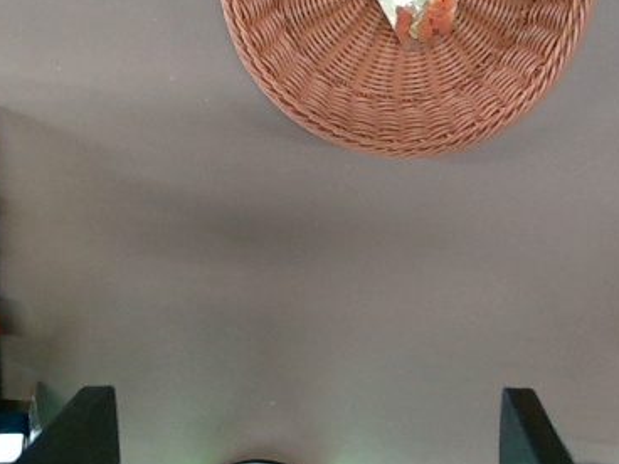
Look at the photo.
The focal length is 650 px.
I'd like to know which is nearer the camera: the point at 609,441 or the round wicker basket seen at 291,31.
The round wicker basket seen at 291,31 is the nearer one.

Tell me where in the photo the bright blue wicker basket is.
The wicker basket is at the top of the photo, but it's reddish-brown, not bright blue.

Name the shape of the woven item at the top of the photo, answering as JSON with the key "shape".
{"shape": "round"}

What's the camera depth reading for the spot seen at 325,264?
That's 65.2 cm.

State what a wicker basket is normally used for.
It's normally used for holding, serving or carrying things such as food.

